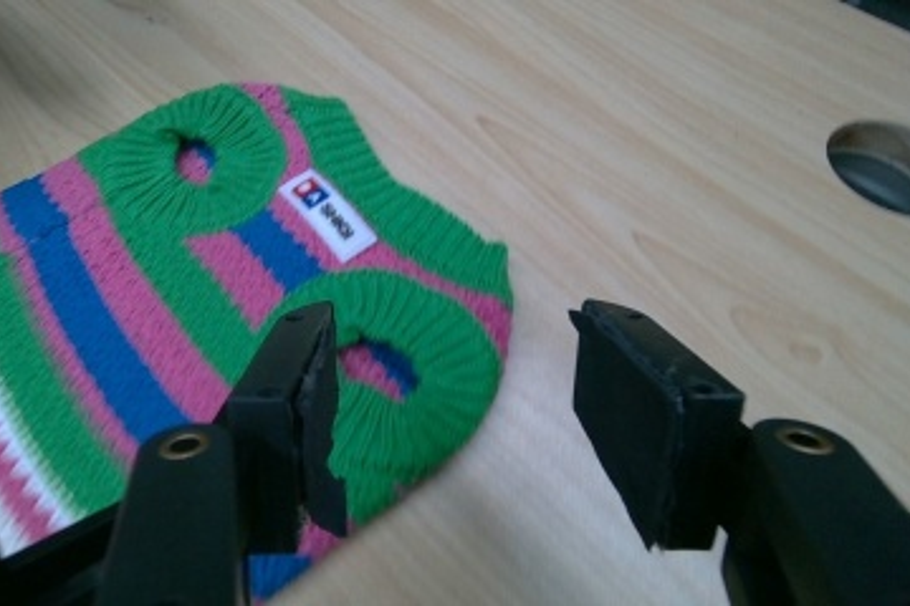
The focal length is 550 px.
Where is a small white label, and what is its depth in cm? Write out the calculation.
Position in the image: (312, 195)
Opposite edges: (313, 226), (343, 199)
Apparent span = √((343 − 313)² + (226 − 199)²) = 40 px
Physical span ≈ 1.4 cm
Depth = focal length × physical span ÷ apparent span = 550 × 1.4 ÷ 40 = 19.2 cm
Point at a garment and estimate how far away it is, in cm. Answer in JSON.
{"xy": [82, 299], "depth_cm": 16.8}
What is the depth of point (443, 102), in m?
0.222
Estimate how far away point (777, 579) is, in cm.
6.2
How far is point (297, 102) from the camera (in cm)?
20.9
